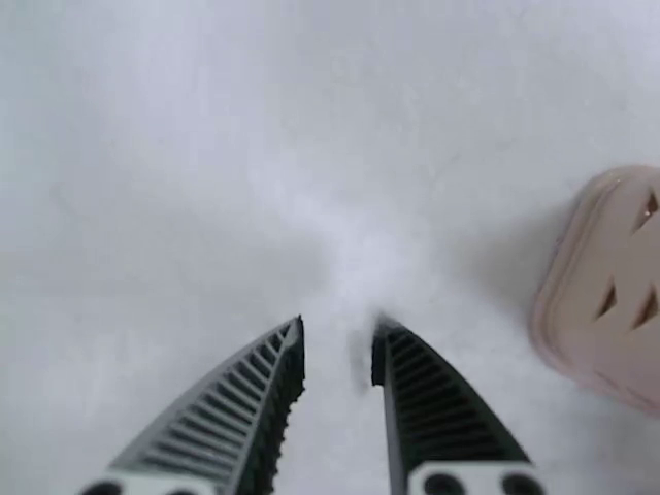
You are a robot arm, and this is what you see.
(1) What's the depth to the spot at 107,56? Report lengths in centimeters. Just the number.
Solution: 15.2
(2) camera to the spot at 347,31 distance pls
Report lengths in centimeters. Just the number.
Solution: 15.2
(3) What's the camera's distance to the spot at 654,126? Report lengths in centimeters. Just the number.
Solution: 15.3
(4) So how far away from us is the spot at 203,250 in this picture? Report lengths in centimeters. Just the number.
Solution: 15.4
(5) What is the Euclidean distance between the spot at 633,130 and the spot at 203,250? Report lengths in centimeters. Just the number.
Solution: 14.6
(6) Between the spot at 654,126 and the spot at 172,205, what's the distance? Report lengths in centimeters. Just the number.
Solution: 16.0
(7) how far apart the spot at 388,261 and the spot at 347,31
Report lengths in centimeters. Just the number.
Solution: 7.6
